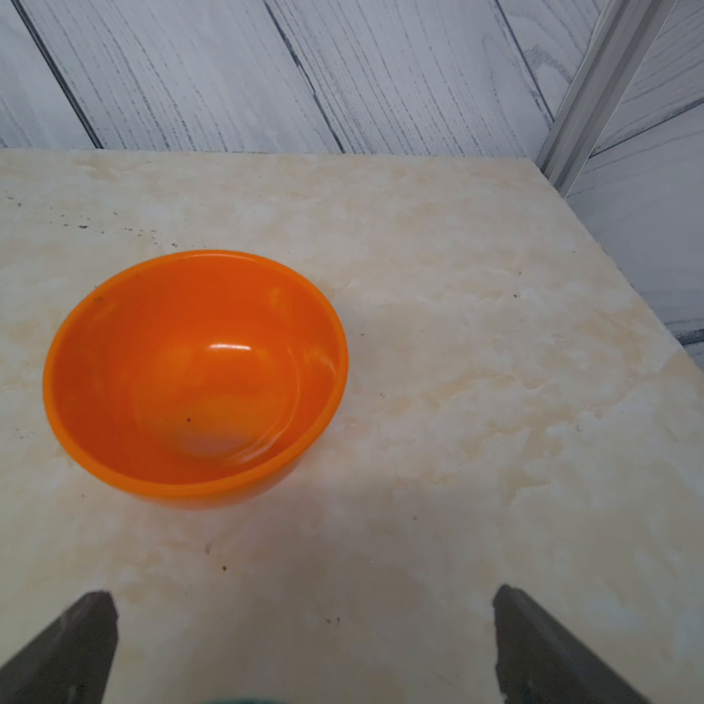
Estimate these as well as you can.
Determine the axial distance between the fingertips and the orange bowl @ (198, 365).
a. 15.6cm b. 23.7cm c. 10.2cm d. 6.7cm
c. 10.2cm
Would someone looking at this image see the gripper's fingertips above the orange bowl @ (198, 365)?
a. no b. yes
a. no
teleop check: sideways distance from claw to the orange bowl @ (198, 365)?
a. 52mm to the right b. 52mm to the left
b. 52mm to the left
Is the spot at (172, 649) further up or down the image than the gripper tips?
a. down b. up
a. down
